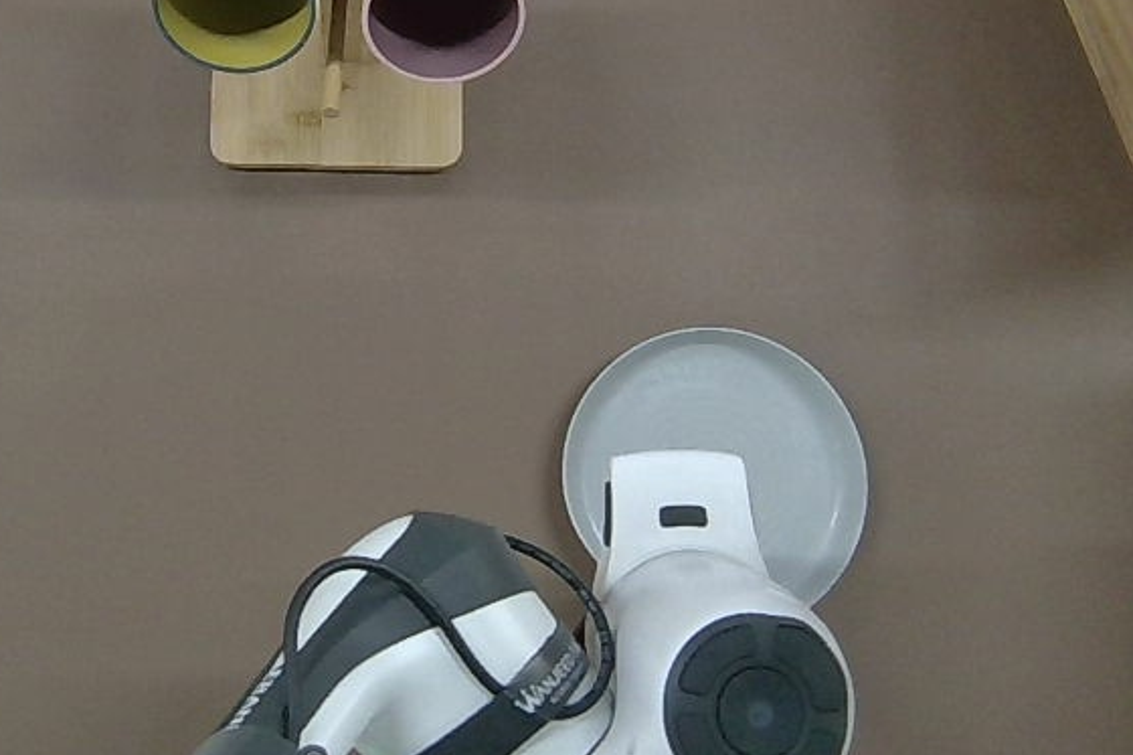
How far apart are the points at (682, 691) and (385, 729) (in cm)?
11.6
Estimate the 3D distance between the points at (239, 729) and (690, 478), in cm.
25.8
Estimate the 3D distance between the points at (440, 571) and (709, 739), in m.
0.115
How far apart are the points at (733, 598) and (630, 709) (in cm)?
5.6
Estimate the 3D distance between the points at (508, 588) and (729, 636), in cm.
9.2
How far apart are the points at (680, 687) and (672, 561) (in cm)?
12.5
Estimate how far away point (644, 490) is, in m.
0.652
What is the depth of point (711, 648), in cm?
50.0
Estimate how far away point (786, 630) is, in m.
0.506
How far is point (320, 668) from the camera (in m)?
0.511
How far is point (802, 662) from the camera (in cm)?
50.2
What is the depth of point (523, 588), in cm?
56.2
